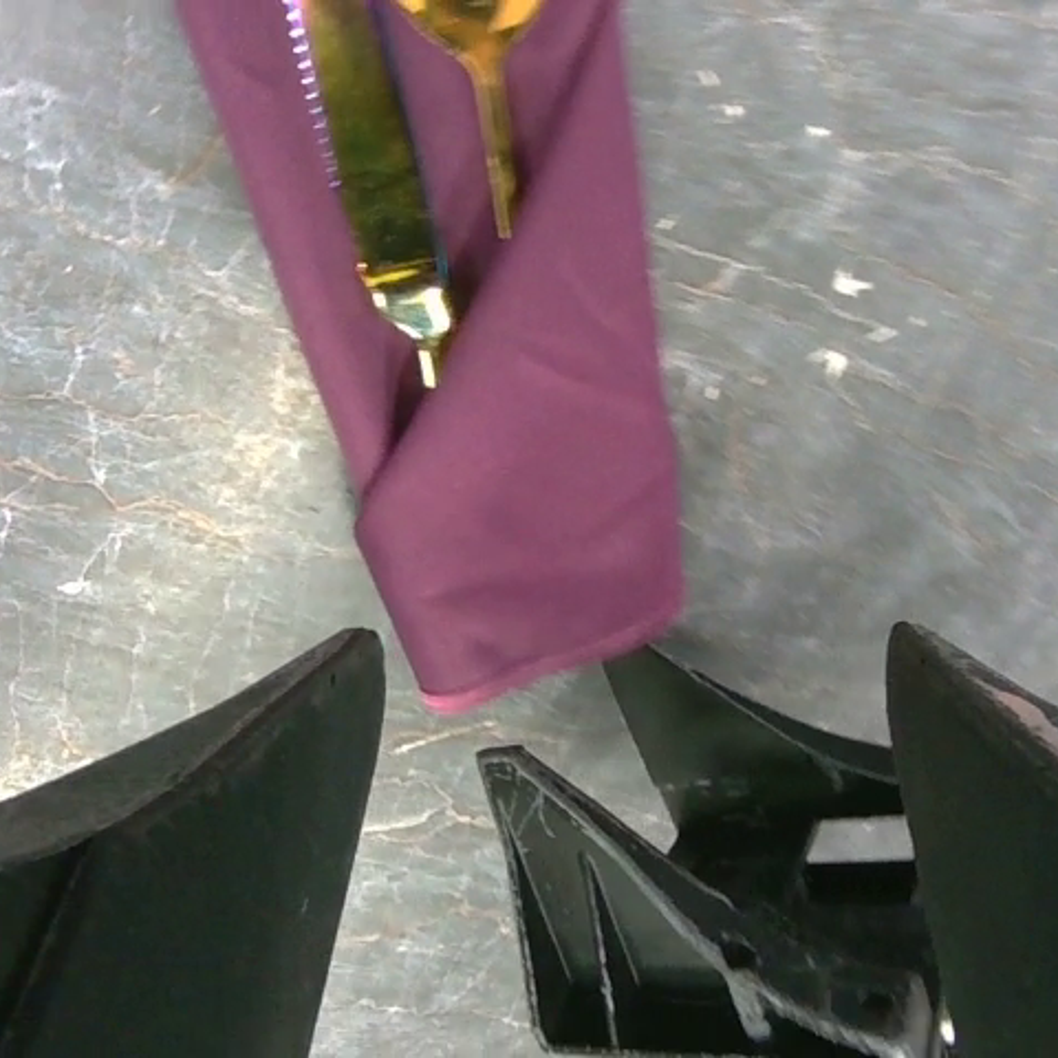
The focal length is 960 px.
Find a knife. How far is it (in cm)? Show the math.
Location: (351, 98)
Opposite edges: (343, 198), (419, 176)
Span in pixels = √((419 − 343)² + (198 − 176)²) = 79 px
True span ≈ 1.7 cm
Depth = focal length × true span ÷ span in pixels = 960 × 1.7 ÷ 79 = 20.7 cm
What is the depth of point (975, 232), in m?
0.29
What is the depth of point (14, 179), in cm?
19.3
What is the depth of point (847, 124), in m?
0.26
